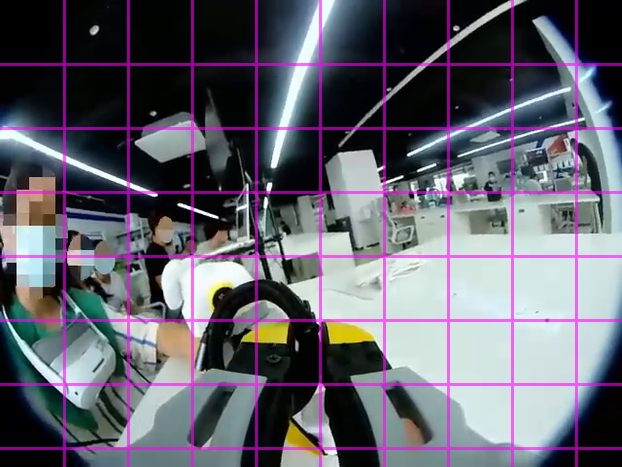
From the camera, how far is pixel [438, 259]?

2 feet

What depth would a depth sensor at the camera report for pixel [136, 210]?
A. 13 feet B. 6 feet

A.

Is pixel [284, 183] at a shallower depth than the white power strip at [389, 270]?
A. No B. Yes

A.

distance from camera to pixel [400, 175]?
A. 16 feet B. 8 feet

A.

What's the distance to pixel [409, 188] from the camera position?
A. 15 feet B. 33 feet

A.

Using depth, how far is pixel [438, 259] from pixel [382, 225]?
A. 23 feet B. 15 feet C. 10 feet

C.

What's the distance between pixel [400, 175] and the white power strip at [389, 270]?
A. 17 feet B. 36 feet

A.

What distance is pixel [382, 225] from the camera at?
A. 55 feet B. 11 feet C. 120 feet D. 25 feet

B.

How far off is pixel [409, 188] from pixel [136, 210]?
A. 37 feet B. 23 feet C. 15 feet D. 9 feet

B.

